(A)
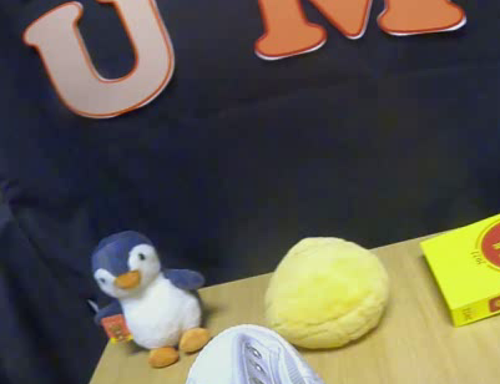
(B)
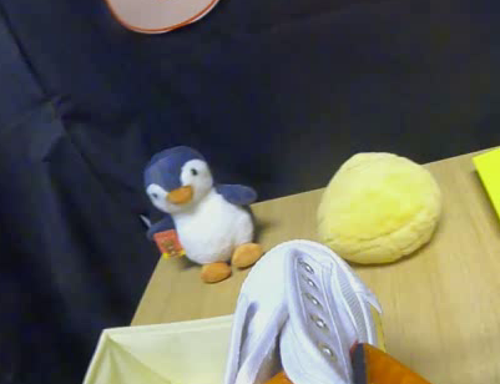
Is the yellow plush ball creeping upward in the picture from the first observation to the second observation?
yes
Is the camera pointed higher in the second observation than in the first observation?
no
